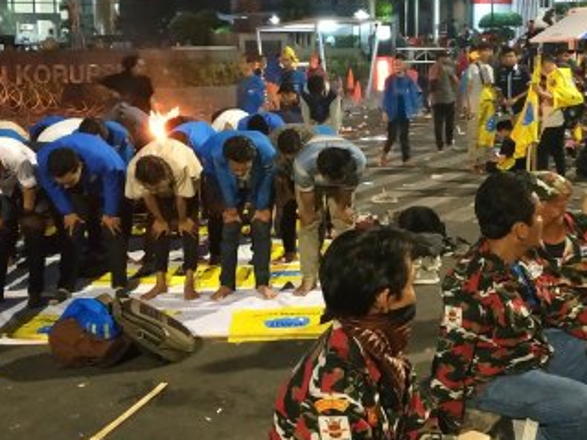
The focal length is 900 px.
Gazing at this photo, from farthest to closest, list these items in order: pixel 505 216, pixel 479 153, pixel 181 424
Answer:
pixel 479 153 → pixel 181 424 → pixel 505 216

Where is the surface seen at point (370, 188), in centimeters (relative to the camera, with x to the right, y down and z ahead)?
(112, -45, 1297)

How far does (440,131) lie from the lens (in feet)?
56.3

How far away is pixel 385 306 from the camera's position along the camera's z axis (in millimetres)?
2695

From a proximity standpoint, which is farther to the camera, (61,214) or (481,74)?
(481,74)

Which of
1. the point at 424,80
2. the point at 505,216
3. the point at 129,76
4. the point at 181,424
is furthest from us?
the point at 424,80

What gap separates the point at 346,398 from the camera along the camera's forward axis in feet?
8.25

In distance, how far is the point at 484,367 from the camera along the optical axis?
3.91 m

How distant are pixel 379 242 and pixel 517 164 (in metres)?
9.31

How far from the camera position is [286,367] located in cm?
613

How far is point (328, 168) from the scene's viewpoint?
708 centimetres

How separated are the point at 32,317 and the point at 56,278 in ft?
4.21

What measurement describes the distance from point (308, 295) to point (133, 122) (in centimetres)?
382

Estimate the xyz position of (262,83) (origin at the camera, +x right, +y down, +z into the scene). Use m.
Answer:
(-0.49, -2.12, 14.07)

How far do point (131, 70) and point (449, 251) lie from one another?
469 cm

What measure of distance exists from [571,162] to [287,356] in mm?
9936

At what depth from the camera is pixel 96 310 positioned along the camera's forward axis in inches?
245

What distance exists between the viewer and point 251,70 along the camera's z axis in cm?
1405

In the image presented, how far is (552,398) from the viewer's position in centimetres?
391

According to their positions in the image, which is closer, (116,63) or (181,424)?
(181,424)

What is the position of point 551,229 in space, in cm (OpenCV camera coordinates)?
(125, 4, 433)

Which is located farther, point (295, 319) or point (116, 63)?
point (116, 63)

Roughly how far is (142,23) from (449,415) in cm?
4937
